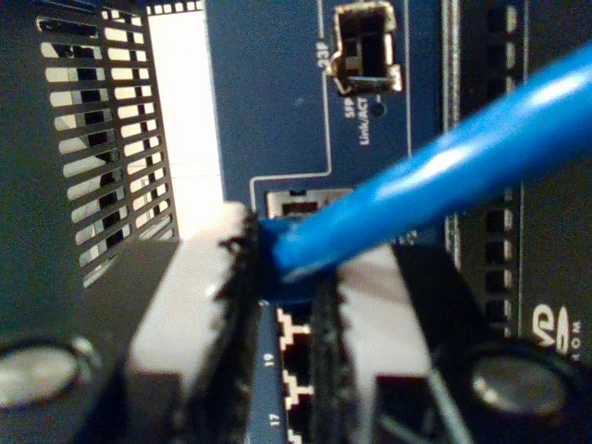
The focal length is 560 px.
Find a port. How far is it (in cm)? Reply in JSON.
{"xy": [363, 67], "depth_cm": 11.0}
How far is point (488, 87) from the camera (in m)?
0.100
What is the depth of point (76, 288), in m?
0.359
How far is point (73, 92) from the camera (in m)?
0.371
